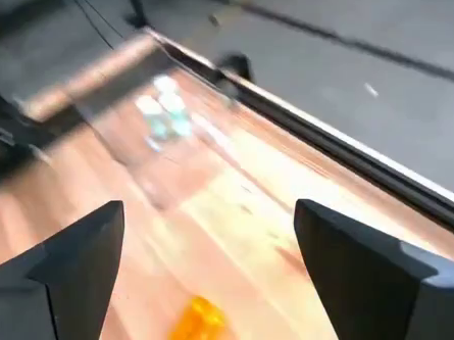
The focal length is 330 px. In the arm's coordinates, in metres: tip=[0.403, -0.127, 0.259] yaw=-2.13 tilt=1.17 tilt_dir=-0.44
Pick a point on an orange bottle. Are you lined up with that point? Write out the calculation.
Orange bottle: pixel (201, 325)
Spot straight below the gripper: below the picture
Gap right in the picture ≈ -0.062 m
Gap up in the picture ≈ 0.048 m
Picture right, in the arm's axes = (cos(yaw), sin(yaw)) = (cos(-2.13), sin(-2.13)) = (-0.531, -0.848)
Picture up, in the arm's axes = (-sin(yaw), cos(yaw)) = (0.848, -0.531)
Move = gap right × picture right + gap up × picture up = -0.062 × (-0.531, -0.848) + 0.048 × (0.848, -0.531) = (0.074, 0.027) m
Target = tip + move = (0.403, -0.127) + (0.074, 0.027) = (0.477, -0.100) m
Length of the move = √(0.074² + 0.027²) = 0.079 m
Lined up (within 0.02 m)? 0.079 ≥ 0.02, so no
